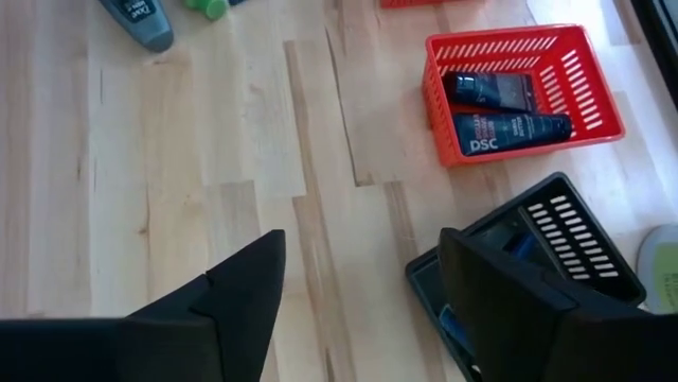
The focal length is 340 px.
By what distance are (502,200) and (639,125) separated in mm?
182

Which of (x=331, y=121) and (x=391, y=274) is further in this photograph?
(x=331, y=121)

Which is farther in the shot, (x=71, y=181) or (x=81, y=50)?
(x=81, y=50)

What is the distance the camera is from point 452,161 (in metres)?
0.29

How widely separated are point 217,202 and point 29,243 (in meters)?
0.15

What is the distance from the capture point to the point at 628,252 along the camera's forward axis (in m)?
0.32

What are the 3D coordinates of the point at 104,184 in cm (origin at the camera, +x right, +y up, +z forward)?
(-19.4, 0.5, 28.5)

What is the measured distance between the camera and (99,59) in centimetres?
31.1

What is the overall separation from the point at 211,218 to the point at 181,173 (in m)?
0.05

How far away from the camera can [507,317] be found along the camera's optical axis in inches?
2.83

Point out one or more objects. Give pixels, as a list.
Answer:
- dark basket (530, 255)

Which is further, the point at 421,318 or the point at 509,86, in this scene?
the point at 509,86

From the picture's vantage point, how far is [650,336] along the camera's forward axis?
4.3 cm

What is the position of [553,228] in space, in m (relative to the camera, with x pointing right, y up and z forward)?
(0.187, -0.034, 0.297)

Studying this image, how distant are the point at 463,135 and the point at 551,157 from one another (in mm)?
95

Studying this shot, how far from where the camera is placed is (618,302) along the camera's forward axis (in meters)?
0.06

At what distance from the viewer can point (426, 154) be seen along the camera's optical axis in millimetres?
323

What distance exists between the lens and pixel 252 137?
309 millimetres
